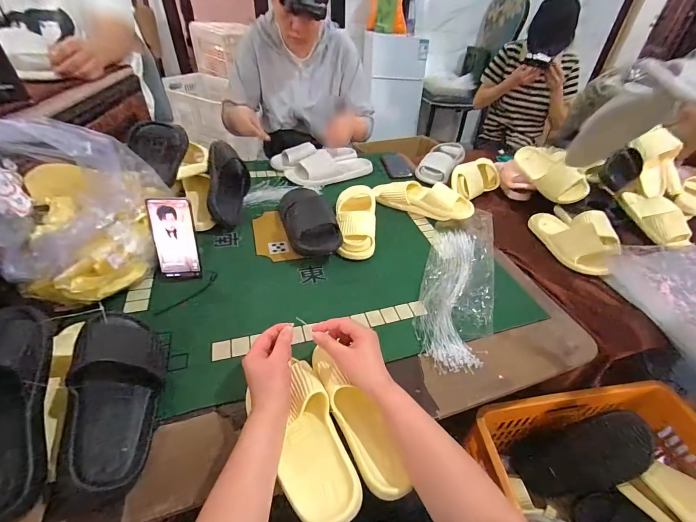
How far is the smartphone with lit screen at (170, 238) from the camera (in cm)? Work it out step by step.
Edges: (167, 198), (182, 278)
Real size parallel to the image plane ~ 16.1 cm
Size in pixels = sqrt((182 - 167)**2 + (278 - 198)**2) = 81 px
Focal length ~ 330 px
Distance from the camera = focal length * real size / size in pixels = 330 * 16.1 / 81 = 65.6 cm
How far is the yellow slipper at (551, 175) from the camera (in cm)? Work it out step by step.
Edges: (526, 146), (579, 201)
Real size parallel to the image plane ~ 22.8 cm
Size in pixels = sqrt((579 - 526)**2 + (201 - 146)**2) = 76 px
Distance from the camera = focal length * real size / size in pixels = 330 * 22.8 / 76 = 99.0 cm
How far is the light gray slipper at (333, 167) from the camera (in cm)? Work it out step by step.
Edges: (288, 179), (370, 160)
Real size parallel to the image plane ~ 26.7 cm
Size in pixels = sqrt((370 - 288)**2 + (179 - 160)**2) = 84 px
Distance from the camera = focal length * real size / size in pixels = 330 * 26.7 / 84 = 104.9 cm
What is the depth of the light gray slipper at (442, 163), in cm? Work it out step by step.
Edges: (455, 142), (425, 184)
Real size parallel to the image plane ~ 17.8 cm
Size in pixels = sqrt((455 - 425)**2 + (184 - 142)**2) = 52 px
Distance from the camera = focal length * real size / size in pixels = 330 * 17.8 / 52 = 113.0 cm
